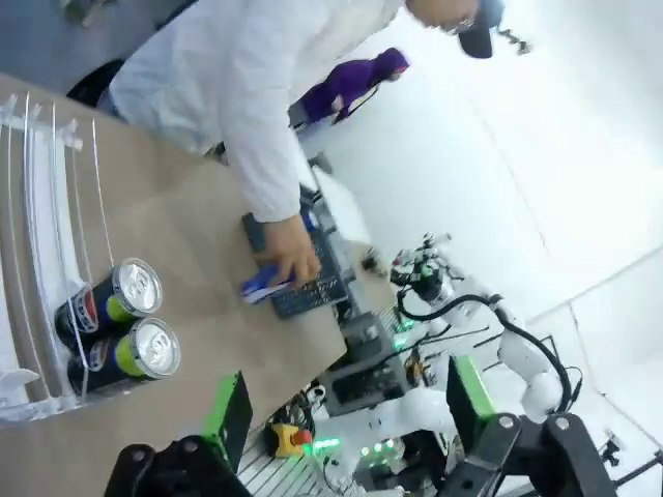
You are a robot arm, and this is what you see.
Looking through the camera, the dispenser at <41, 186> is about 370 mm away.
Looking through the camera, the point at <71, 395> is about 318 mm away.
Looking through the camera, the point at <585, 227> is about 3719 mm away.
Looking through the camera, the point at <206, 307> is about 643 mm away.
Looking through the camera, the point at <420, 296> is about 1070 mm away.
